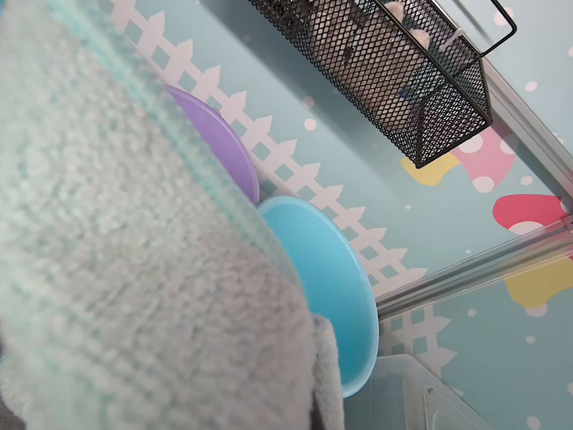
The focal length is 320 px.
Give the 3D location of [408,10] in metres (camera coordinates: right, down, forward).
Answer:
(0.155, -0.245, 0.404)

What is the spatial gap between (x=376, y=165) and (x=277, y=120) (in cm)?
19.8

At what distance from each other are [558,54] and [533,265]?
12.78 inches

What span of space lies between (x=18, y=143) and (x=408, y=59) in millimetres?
328

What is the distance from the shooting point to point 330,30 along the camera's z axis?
313 millimetres

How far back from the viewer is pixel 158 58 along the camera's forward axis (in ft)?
1.881

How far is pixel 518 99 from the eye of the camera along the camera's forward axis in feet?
1.461

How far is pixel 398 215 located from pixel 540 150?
23.7 centimetres

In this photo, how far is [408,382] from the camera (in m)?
0.405

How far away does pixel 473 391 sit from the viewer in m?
0.562

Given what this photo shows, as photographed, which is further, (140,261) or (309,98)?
(309,98)

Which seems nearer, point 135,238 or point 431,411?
point 135,238

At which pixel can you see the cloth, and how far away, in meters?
(132,251), 0.050 meters

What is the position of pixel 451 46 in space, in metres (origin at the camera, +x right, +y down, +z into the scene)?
(0.212, -0.205, 0.417)

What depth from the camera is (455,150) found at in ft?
1.792

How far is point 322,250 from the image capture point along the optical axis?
0.499 meters

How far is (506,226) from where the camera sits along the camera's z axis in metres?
0.606

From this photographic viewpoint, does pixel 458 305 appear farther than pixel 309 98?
Yes
